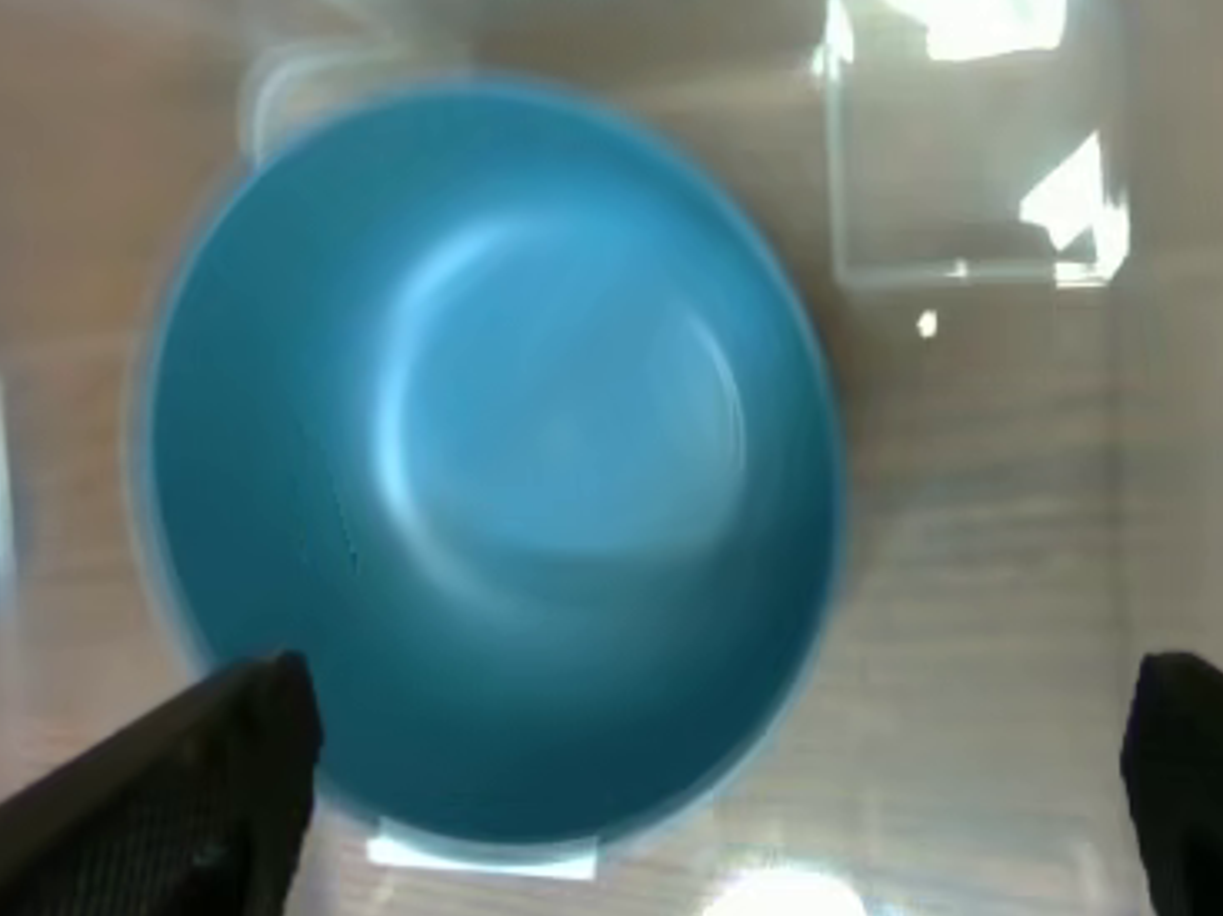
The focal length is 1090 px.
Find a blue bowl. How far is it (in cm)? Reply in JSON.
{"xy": [494, 484], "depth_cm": 29.0}
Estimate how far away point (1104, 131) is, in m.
0.262
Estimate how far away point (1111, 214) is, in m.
0.262
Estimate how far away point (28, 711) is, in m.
0.356
